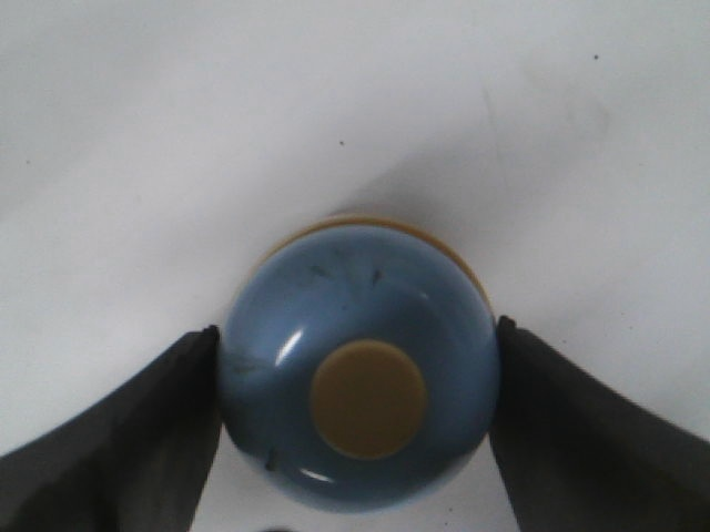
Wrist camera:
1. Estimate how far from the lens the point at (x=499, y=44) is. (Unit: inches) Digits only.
6.4
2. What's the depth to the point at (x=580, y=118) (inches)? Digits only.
6.4
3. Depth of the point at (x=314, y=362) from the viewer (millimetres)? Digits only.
92
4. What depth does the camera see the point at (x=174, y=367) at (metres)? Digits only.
0.097
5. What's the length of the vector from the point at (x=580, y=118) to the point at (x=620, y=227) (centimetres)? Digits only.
3.4
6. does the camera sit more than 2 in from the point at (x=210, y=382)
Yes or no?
Yes
